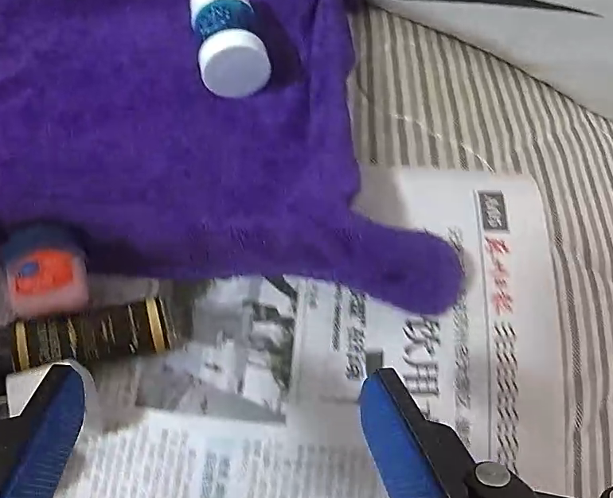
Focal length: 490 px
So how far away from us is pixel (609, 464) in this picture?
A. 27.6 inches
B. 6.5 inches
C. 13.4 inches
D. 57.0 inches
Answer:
B.
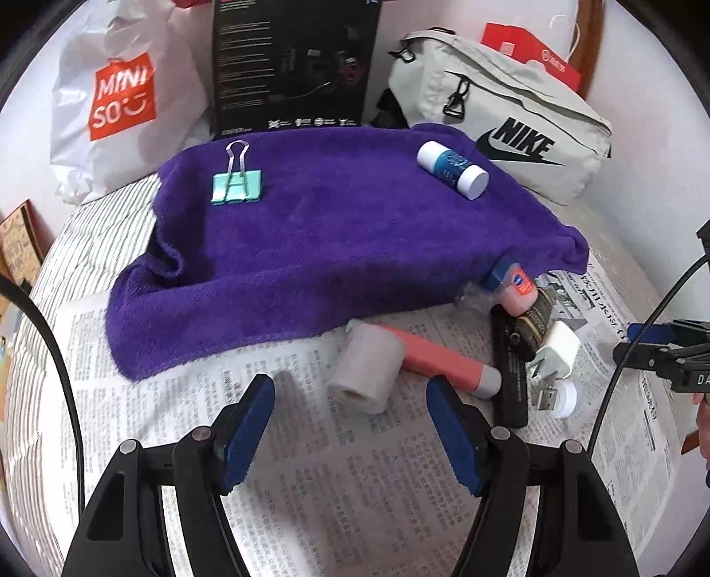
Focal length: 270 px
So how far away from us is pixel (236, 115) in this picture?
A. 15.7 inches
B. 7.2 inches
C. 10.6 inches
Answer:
C.
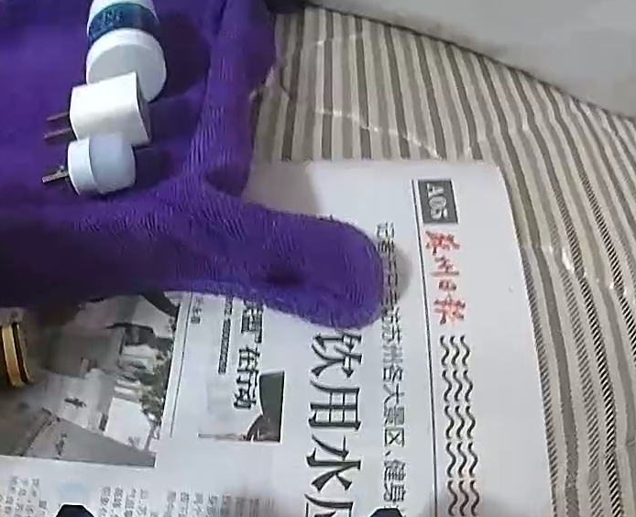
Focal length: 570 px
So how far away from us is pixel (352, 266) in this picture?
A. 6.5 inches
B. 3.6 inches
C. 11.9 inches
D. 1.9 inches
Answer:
A.
